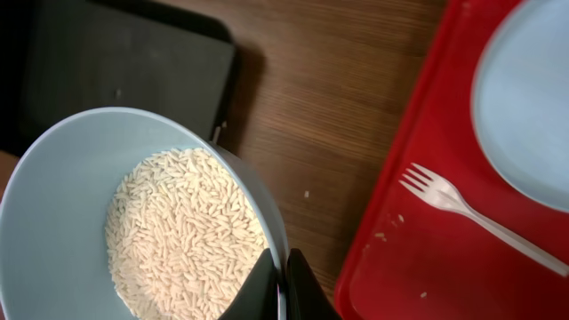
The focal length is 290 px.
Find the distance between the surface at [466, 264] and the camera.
26.4 cm

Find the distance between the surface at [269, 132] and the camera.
28.6 cm

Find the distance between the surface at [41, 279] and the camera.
11.3 cm

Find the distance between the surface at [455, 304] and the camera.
27.0 cm

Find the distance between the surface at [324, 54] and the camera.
26.8 cm

